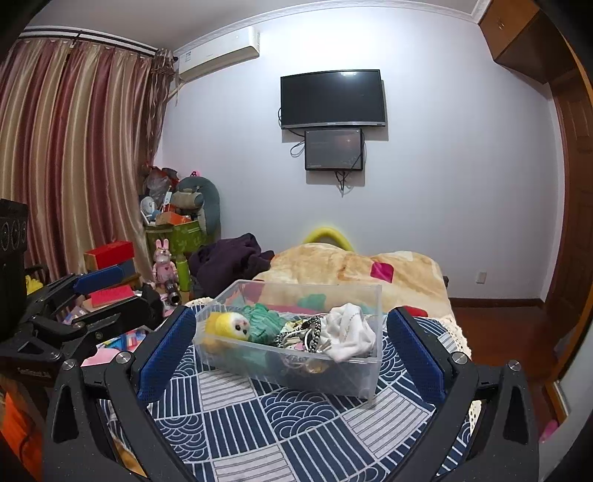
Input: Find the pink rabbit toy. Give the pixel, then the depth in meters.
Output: (163, 265), 1.074 m
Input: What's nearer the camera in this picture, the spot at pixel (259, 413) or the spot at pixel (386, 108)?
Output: spot at pixel (259, 413)
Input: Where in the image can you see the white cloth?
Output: (350, 330)
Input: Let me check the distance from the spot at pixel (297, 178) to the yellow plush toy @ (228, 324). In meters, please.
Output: 1.492
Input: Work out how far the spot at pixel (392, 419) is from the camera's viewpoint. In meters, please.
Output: 0.178
